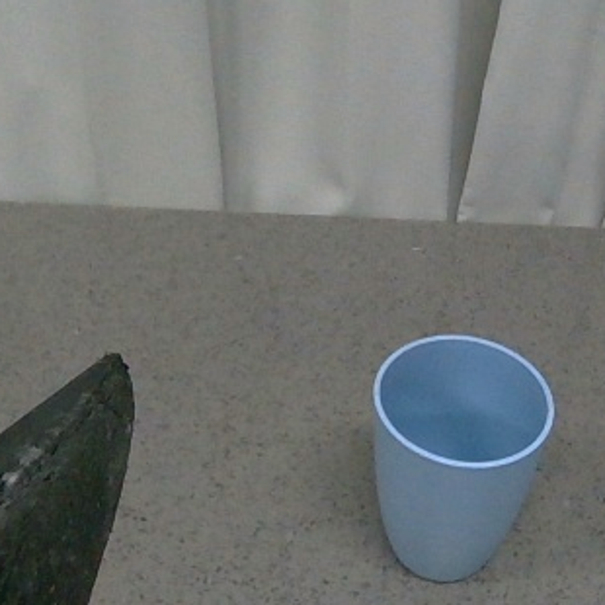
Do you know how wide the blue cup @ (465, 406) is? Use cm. About 7.0cm.
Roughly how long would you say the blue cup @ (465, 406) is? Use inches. close to 4.5in
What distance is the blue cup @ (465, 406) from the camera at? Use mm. Maybe 392mm.
